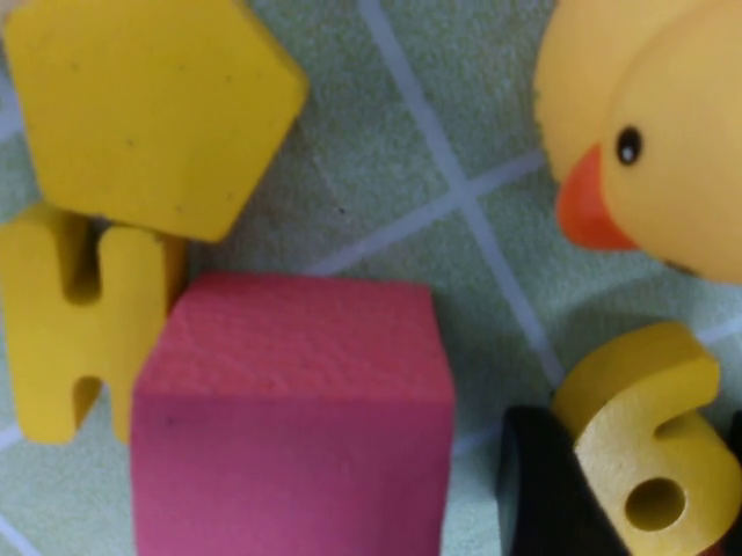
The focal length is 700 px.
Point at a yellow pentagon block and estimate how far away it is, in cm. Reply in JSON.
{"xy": [151, 110], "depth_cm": 8.2}
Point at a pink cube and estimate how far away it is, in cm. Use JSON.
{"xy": [291, 417], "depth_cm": 7.1}
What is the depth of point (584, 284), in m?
0.10
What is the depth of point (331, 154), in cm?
9.7
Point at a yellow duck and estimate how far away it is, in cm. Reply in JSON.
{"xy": [662, 126], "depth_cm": 6.2}
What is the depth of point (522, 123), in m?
0.10
